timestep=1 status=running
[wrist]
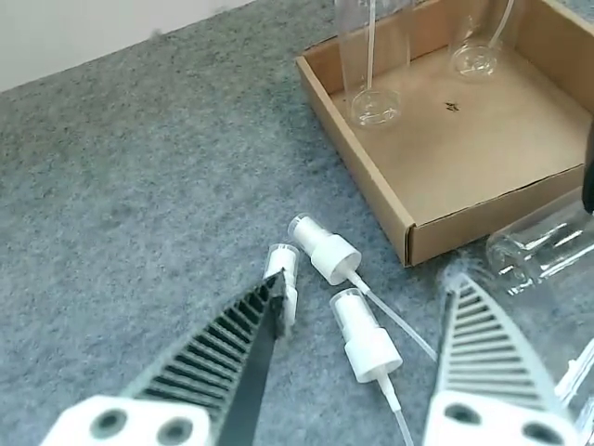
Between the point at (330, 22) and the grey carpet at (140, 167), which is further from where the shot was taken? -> the point at (330, 22)
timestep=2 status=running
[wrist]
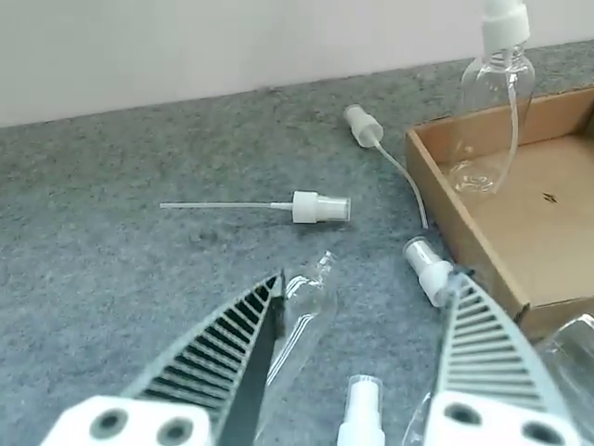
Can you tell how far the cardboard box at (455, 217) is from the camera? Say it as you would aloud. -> twenty-five centimetres
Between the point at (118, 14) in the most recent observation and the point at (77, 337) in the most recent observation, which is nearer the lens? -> the point at (77, 337) in the most recent observation
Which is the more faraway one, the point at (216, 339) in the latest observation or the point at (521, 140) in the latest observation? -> the point at (521, 140) in the latest observation
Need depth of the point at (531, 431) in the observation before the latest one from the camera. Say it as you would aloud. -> eight centimetres
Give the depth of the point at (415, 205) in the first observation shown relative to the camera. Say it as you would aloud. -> twenty-five centimetres
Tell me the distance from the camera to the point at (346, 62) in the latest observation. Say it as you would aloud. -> forty-three centimetres
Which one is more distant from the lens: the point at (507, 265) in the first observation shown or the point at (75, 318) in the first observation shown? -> the point at (75, 318) in the first observation shown
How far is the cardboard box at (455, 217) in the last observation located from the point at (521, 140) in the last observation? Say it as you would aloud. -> twelve centimetres
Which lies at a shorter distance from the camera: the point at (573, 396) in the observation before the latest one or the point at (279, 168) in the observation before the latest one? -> the point at (573, 396) in the observation before the latest one
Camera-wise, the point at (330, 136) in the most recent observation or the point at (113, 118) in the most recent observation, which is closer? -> the point at (330, 136) in the most recent observation
